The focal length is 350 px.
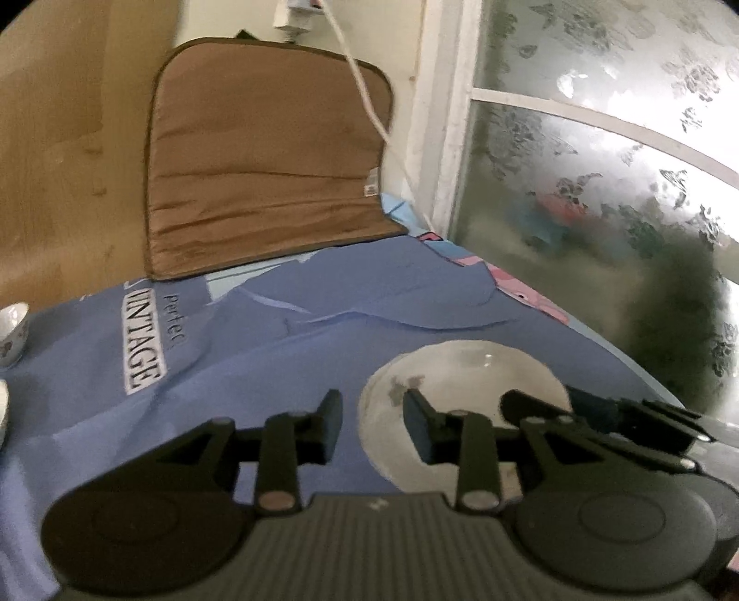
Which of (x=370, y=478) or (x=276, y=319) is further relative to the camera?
(x=276, y=319)

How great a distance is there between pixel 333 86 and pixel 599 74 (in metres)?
0.379

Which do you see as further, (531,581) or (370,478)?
(370,478)

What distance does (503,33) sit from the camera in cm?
38.4

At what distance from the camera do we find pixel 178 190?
1.177 ft

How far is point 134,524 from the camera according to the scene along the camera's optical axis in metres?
0.041

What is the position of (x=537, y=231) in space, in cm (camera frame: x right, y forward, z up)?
(24.8, 49.2, 13.2)

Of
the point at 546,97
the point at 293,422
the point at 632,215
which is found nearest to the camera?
the point at 293,422

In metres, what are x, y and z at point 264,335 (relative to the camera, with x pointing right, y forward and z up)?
(-0.090, 0.256, -0.016)

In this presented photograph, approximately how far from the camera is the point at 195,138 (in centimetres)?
33.9

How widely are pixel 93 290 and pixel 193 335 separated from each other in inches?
9.18

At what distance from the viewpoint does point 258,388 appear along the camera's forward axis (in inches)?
8.38

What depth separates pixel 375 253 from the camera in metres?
0.406

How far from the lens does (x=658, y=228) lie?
32.5cm

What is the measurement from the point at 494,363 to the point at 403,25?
0.571 m

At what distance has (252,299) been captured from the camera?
293mm

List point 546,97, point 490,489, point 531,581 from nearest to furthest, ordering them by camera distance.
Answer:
1. point 531,581
2. point 490,489
3. point 546,97

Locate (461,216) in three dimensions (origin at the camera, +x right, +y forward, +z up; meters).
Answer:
(0.150, 0.608, 0.184)

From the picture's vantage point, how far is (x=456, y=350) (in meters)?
0.187

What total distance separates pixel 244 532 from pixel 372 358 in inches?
7.95

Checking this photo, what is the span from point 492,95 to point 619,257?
0.321 m

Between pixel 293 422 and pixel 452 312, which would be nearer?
pixel 293 422

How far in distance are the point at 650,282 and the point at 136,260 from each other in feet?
2.240
